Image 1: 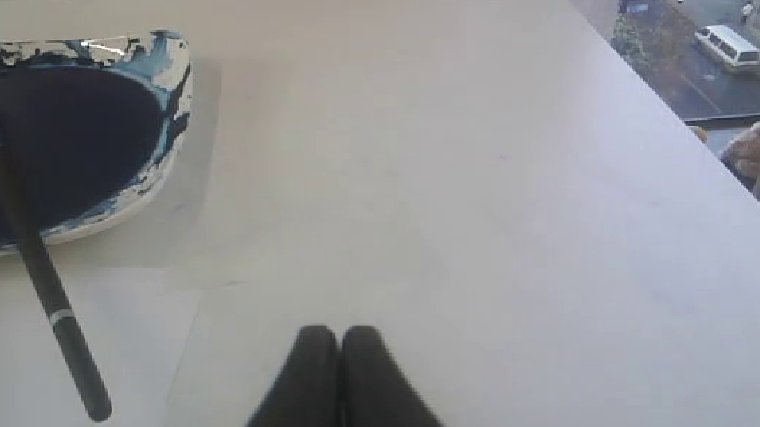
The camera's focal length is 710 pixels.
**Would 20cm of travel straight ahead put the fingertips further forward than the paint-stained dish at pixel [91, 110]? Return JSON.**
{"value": false}

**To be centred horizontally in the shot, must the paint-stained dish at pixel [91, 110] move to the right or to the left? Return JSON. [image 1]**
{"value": "right"}

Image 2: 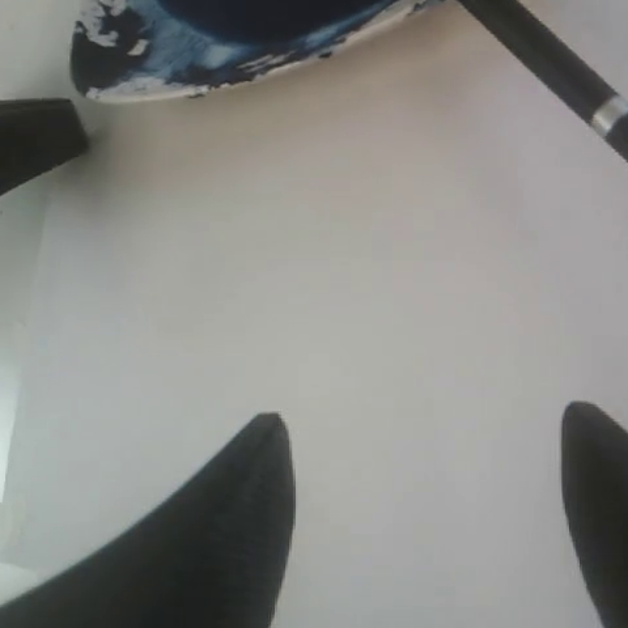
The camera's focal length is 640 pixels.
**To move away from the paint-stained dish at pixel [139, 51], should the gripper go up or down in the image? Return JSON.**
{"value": "down"}

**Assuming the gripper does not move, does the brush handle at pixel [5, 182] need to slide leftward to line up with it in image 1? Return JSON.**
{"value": false}

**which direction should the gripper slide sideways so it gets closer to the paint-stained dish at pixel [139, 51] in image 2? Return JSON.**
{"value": "left"}

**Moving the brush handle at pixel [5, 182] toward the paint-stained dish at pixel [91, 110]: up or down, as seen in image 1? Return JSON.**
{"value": "up"}

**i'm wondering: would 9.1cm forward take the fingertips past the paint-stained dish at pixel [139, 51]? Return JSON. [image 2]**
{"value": false}

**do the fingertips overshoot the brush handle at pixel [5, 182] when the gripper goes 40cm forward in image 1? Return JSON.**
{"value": true}

